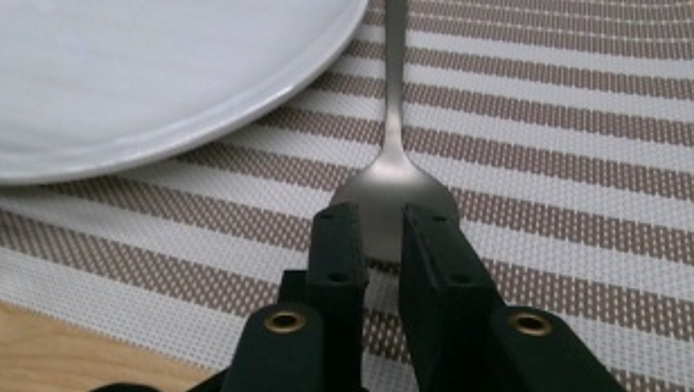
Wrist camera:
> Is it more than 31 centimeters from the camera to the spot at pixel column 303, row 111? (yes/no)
No
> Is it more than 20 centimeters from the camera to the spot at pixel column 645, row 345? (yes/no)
No
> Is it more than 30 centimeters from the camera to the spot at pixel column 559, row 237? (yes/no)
No
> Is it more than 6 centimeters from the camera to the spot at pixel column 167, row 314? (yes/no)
Yes
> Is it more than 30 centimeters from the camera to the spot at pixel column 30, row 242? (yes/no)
No
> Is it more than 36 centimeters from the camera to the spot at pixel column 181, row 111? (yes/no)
No
